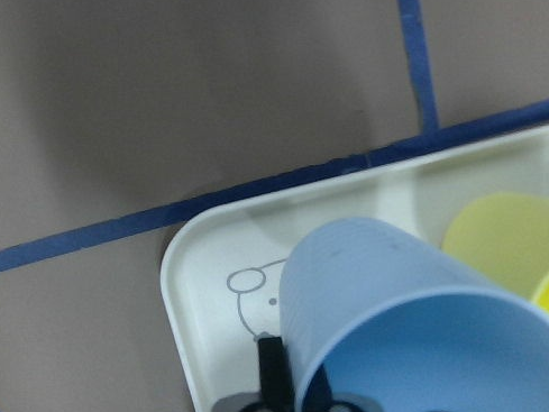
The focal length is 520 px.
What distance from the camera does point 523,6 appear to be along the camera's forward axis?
239mm

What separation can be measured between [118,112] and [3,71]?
0.163ft

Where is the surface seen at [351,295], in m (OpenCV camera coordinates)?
(0.020, 0.024, 0.139)

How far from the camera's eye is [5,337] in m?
0.24

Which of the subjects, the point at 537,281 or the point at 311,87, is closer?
the point at 537,281

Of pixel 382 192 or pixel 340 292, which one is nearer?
pixel 340 292

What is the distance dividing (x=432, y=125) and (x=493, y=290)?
125mm

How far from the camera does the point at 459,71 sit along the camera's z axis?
0.24 metres

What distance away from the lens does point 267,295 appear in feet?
0.83

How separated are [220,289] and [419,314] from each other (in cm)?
9.3

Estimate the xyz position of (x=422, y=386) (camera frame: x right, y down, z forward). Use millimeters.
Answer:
(50, 61, 182)

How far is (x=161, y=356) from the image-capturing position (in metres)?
0.25

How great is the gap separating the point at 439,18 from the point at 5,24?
0.19m

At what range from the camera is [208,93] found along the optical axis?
0.745 feet

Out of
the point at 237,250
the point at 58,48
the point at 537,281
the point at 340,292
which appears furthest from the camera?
the point at 237,250

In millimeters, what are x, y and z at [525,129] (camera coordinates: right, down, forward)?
(121, -37, 256)

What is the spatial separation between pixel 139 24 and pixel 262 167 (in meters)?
0.08

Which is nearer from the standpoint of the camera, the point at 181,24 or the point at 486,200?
the point at 181,24

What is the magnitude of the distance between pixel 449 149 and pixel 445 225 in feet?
0.12

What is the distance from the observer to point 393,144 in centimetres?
24.7

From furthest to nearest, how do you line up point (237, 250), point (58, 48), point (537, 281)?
point (237, 250)
point (58, 48)
point (537, 281)

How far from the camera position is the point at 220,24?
0.723 ft

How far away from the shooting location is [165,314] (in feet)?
0.82
